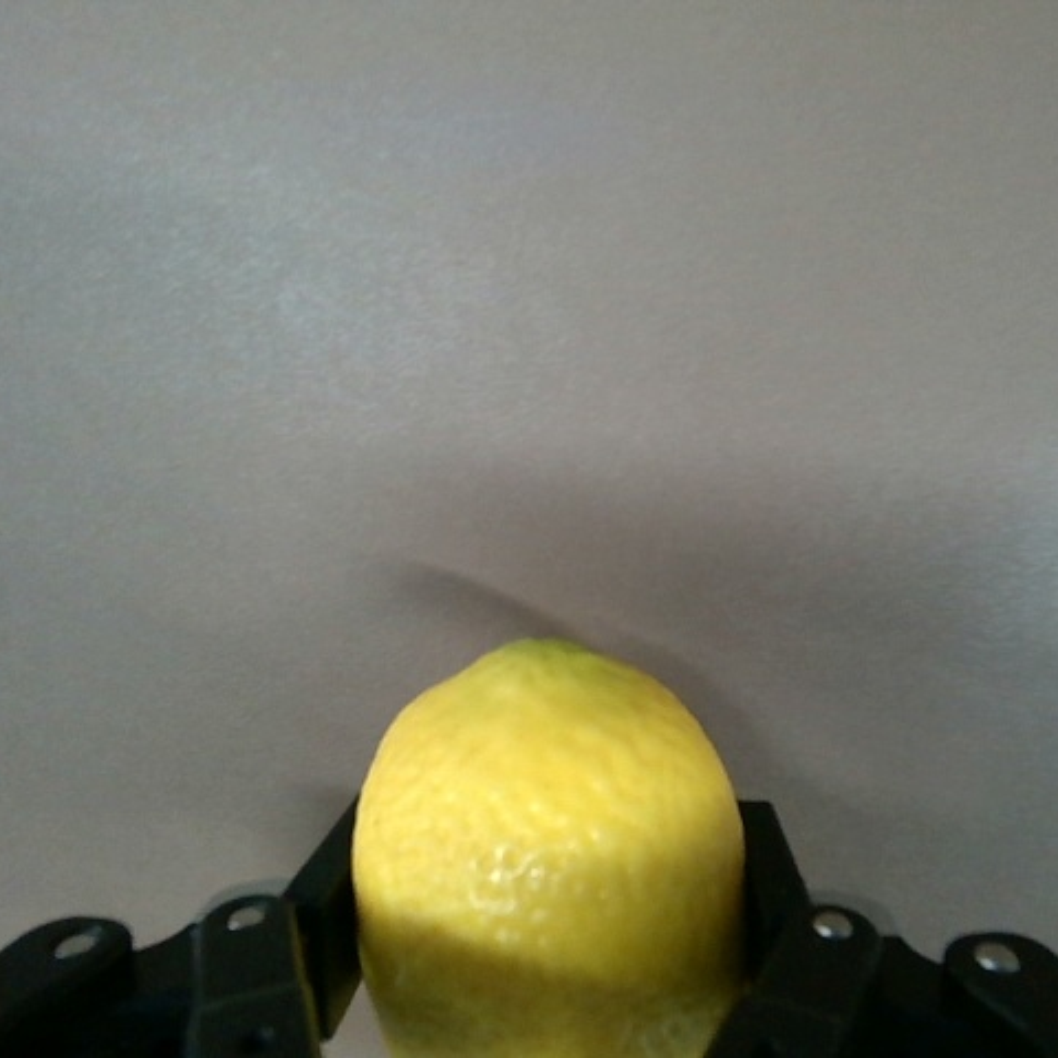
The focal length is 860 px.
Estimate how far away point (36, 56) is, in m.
0.153
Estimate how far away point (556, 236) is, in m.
0.159
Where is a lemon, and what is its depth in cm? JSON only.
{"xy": [549, 843], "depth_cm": 11.5}
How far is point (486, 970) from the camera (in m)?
0.113
